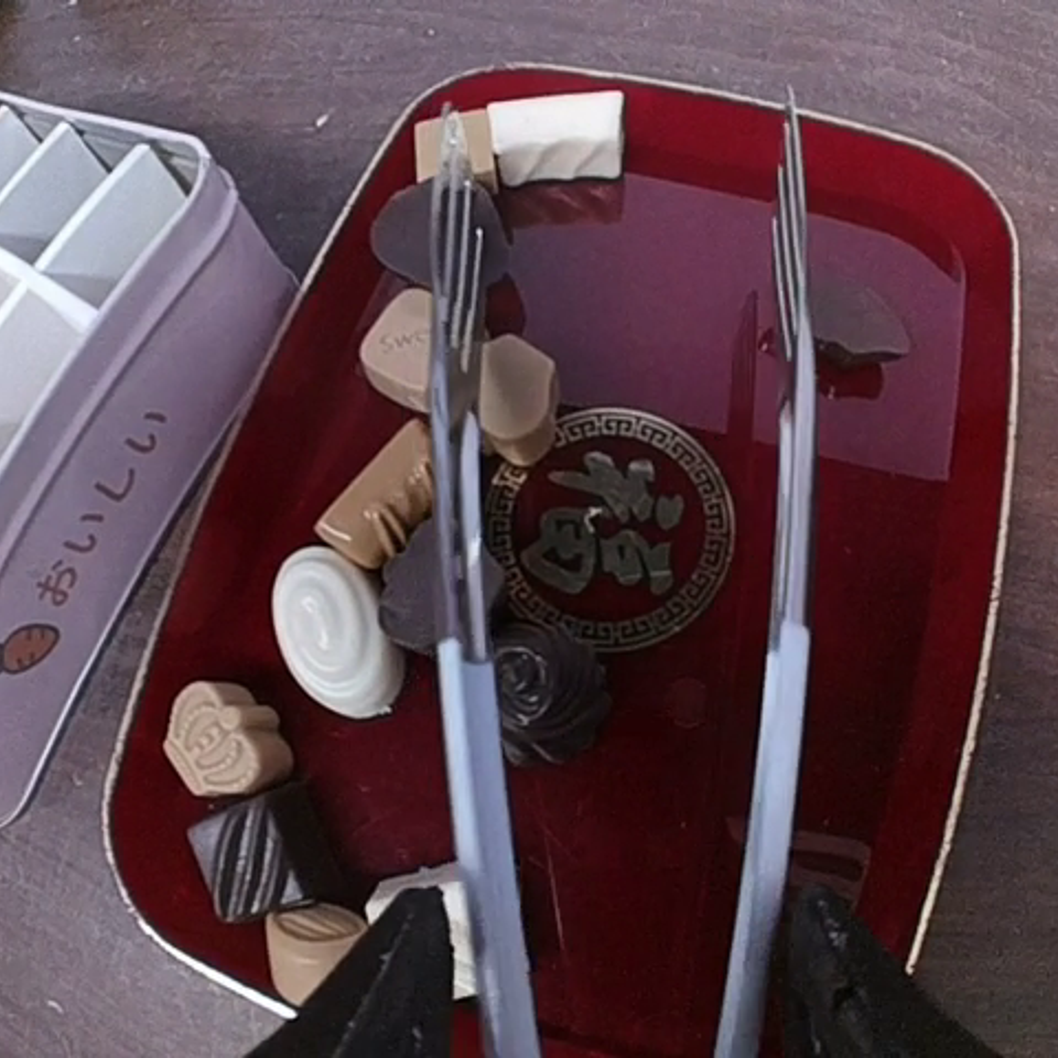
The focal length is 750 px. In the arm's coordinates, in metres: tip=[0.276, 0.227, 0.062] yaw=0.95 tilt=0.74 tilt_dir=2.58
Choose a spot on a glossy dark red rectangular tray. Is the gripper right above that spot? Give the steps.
Glossy dark red rectangular tray: pixel (878, 554)
Going straight down, the gripper lands at: (629, 873)
Offset right in the picture ~ 0.057 m
Offset up in the picture ~ 0.065 m
Picture right, in the arm's axes = (cos(yaw), sin(yaw)) = (cos(0.95), sin(0.95)) = (0.582, 0.813)
Picture up, in the arm's axes = (-sin(yaw), cos(yaw)) = (-0.813, 0.582)
Move = offset right * picture right + offset up * picture up = 0.057 * (0.582, 0.813) + 0.065 * (-0.813, 0.582) = (-0.020, 0.084) m
New position = tip + move = (0.276, 0.227) + (-0.020, 0.084) = (0.256, 0.311) m
Distance to move = sqrt((-0.020)**2 + 0.084**2) = 0.086 m
Lined up (within 0.02 m)? 0.086 >= 0.02, so no
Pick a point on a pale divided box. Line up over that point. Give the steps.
Pale divided box: pixel (65, 488)
Going straight down, the gripper lands at: (629, 873)
Offset right in the picture ~ -0.116 m
Offset up in the picture ~ 0.074 m
Picture right, in the arm's axes = (cos(yaw), sin(yaw)) = (cos(0.95), sin(0.95)) = (0.582, 0.813)
Picture up, in the arm's axes = (-sin(yaw), cos(yaw)) = (-0.813, 0.582)
Move = offset right * picture right + offset up * picture up = -0.116 * (0.582, 0.813) + 0.074 * (-0.813, 0.582) = (-0.128, -0.051) m
New position = tip + move = (0.276, 0.227) + (-0.128, -0.051) = (0.148, 0.176) m
Distance to move = sqrt((-0.128)**2 + (-0.051)**2) = 0.138 m
Lined up to begin with (within 0.02 m)? 0.138 >= 0.02, so no
